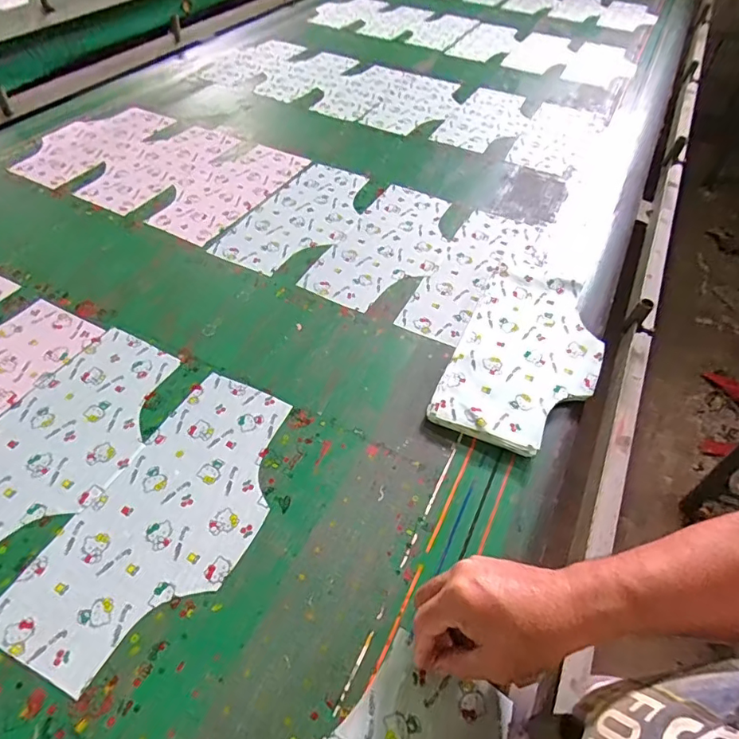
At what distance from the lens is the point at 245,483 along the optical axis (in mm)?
535

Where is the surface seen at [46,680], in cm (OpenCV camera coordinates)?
(-26.7, 25.7, 41.5)

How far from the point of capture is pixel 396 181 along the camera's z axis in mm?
1014

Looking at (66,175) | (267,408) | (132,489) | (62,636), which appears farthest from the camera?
(66,175)

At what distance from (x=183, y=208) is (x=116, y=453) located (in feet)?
1.655

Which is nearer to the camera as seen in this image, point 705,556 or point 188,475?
point 705,556

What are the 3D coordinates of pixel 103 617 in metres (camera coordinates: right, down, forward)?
(-0.236, 0.220, 0.446)

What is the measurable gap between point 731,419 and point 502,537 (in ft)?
5.929

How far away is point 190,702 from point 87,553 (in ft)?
0.574

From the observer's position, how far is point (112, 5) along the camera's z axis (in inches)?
78.01

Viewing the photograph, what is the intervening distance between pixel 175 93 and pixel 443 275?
93.8 cm

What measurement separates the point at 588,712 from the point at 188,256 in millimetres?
751

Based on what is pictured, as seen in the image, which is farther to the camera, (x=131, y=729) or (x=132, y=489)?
(x=132, y=489)

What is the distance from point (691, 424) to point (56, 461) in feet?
6.393

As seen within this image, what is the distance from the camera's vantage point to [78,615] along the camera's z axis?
17.62 inches

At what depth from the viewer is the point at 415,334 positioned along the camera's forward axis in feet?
2.281

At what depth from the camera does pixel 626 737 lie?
30.9cm

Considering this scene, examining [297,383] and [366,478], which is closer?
[366,478]

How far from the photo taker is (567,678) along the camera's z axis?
452mm

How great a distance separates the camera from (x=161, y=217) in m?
0.860

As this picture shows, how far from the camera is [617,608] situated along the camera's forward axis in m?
0.362

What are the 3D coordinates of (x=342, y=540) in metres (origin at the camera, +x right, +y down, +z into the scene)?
(-0.027, 0.170, 0.502)

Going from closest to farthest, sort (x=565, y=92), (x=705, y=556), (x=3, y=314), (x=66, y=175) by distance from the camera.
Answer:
(x=705, y=556) < (x=3, y=314) < (x=66, y=175) < (x=565, y=92)
